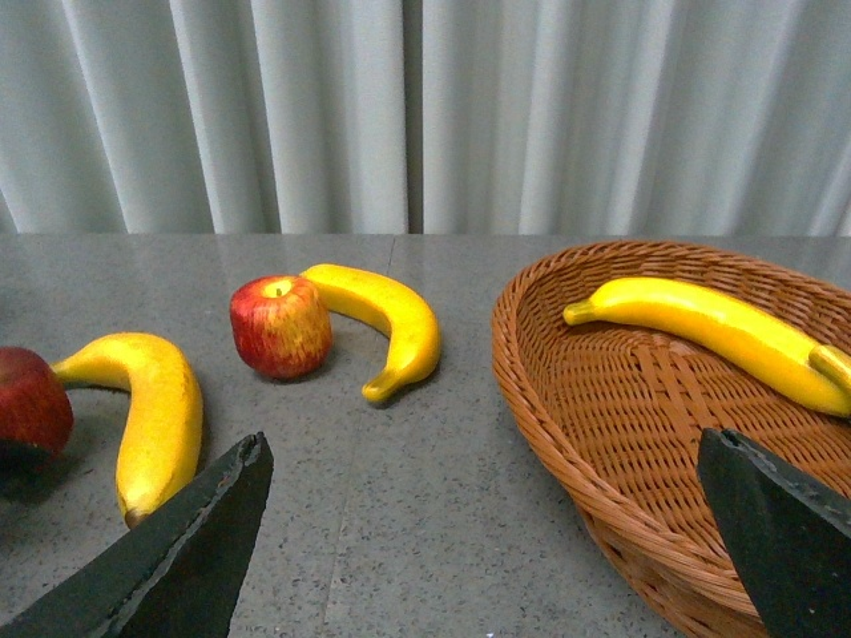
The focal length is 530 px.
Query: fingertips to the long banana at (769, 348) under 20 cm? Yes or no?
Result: No
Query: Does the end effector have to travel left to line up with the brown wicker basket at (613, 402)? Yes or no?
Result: No
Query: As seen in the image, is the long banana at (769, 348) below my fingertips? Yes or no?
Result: No.
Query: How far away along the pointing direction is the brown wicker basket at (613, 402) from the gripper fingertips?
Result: I'd say 19.4 cm.
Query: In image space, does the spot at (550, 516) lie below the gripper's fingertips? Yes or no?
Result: Yes.
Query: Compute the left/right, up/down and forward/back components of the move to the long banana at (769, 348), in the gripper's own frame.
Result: The gripper should go 21.5 cm right, 11.5 cm down and 21.4 cm forward.
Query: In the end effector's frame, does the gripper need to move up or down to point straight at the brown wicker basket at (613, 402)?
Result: The gripper should go down.
